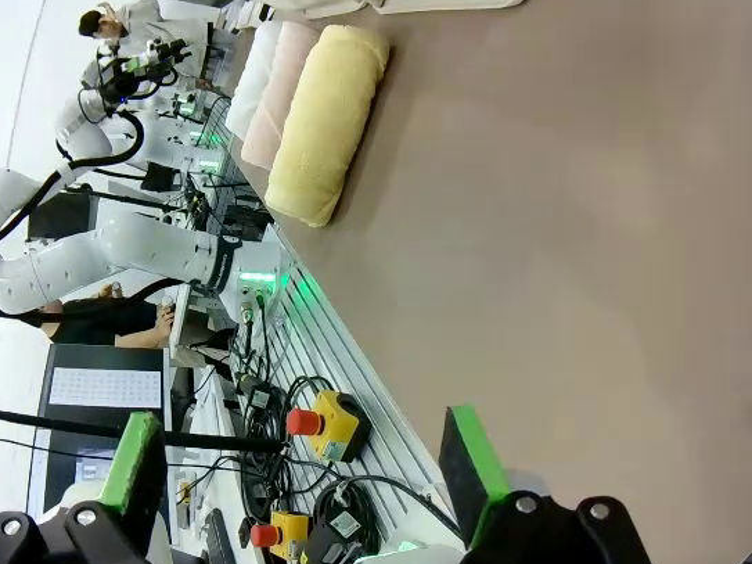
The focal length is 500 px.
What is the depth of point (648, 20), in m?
0.207
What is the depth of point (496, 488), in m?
0.098
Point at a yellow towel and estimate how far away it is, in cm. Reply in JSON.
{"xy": [346, 61], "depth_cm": 46.4}
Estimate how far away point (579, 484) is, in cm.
21.9
